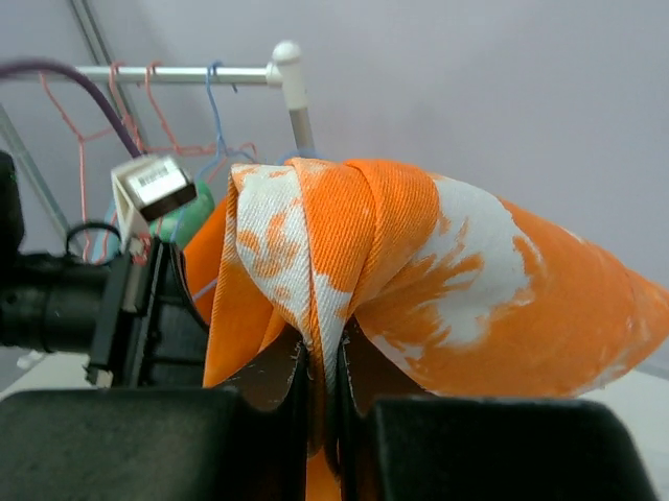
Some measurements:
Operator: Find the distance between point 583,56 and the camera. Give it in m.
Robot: 0.47 m.
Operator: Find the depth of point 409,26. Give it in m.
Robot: 0.53 m.
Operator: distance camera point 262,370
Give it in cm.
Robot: 9 cm.
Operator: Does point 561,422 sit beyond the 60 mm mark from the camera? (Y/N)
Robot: N.
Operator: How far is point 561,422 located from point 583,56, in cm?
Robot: 56 cm.
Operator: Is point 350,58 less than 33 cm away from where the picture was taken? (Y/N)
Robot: N.
